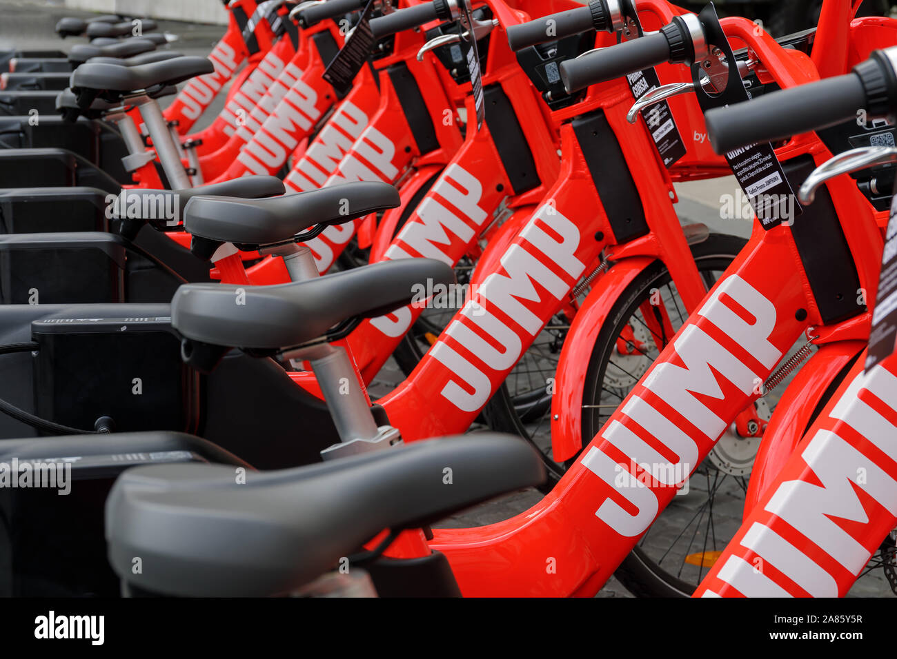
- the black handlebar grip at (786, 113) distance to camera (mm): 1092
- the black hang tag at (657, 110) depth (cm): 168.5
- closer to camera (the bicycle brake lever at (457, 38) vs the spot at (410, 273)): spot at (410, 273)
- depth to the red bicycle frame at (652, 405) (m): 1.612
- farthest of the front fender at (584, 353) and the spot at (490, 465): front fender at (584, 353)
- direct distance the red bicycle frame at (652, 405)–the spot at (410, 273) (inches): 16.3
